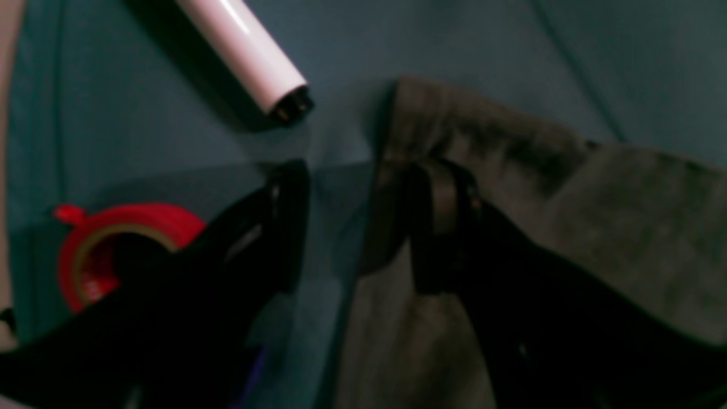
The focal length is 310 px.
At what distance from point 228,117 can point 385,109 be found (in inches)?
2.43

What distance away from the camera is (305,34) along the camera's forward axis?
4.80 inches

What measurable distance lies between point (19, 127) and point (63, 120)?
0.045 ft

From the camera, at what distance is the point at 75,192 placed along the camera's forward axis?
11.8 centimetres

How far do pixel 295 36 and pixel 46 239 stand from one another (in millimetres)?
124

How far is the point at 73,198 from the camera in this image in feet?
0.387

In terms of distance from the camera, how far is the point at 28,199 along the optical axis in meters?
0.113

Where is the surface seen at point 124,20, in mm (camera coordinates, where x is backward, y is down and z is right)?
(-114, -71, -92)

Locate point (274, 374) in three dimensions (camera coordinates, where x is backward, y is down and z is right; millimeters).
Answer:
(-125, 68, -39)

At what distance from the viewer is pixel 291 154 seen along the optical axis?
0.405 ft

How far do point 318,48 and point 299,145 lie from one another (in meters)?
0.040

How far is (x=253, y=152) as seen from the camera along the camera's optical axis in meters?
0.123

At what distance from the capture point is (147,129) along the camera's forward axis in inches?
4.72

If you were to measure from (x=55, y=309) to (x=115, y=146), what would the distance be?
6.8 cm

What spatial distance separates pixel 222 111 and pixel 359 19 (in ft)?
0.216

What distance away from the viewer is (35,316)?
11.6 centimetres

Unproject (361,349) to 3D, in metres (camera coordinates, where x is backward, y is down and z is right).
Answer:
(-0.121, 0.056, -0.003)

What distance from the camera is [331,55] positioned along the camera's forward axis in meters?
0.124
